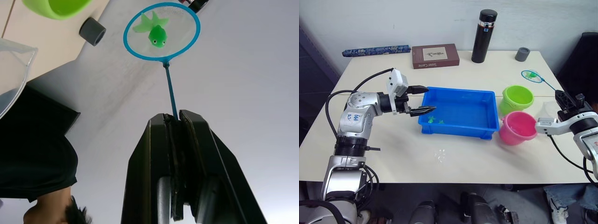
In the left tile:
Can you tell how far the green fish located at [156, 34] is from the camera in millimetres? 181 mm
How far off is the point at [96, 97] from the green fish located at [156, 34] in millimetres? 689 mm
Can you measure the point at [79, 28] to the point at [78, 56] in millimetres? 250 mm
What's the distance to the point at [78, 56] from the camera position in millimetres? 743 mm
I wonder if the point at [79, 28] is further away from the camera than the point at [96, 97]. no
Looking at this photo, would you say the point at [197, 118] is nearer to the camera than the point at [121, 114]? yes
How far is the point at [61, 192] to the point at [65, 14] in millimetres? 730 mm
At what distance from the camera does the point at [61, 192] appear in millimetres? 723 mm
